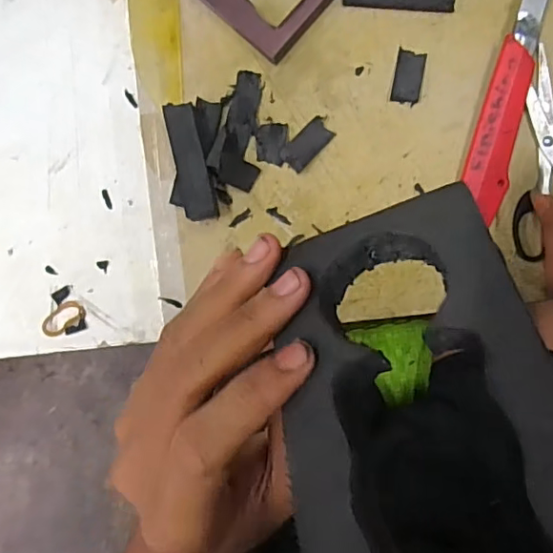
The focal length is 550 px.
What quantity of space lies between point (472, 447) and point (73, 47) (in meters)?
0.438

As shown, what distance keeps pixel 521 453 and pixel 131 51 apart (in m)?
0.415

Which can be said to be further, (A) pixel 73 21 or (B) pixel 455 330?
(A) pixel 73 21

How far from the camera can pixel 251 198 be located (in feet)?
1.399

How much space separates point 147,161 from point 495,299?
13.40 inches

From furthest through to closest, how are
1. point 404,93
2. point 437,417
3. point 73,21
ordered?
point 73,21 → point 404,93 → point 437,417

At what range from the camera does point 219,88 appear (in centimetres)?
42.8

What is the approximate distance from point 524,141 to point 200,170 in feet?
0.774

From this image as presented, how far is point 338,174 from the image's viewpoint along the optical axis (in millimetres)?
416

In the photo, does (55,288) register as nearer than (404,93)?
No

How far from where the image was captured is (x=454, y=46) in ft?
1.307

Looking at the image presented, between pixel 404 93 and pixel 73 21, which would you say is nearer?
pixel 404 93

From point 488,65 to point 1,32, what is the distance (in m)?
0.387

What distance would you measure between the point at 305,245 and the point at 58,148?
0.328m

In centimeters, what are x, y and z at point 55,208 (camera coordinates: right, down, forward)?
(-17.7, -5.6, 45.9)

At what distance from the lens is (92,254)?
0.454 metres

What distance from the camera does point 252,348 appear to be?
0.183 m

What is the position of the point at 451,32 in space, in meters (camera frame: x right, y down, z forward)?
(0.131, -0.182, 0.399)

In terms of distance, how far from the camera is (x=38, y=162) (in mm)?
458

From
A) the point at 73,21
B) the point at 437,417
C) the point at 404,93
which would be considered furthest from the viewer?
the point at 73,21

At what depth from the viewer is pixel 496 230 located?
0.395 metres

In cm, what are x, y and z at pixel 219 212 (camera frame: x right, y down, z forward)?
(-4.3, -5.0, 42.9)

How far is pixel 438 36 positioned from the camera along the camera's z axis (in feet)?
1.314
